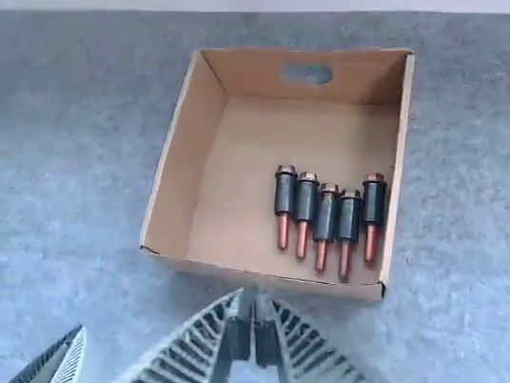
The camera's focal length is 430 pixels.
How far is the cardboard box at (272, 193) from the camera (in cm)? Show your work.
Real size ≈ 19.6 cm
Opposite edges: (261, 284), (291, 50)
Size in the image = sqrt((291 - 261)^2 + (284 - 50)^2) = 236 px
Distance from the camera = focal length * real size / size in the image = 430 * 19.6 / 236 = 35.7 cm
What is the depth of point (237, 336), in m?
0.111
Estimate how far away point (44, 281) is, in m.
0.430
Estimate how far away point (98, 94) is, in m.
0.492
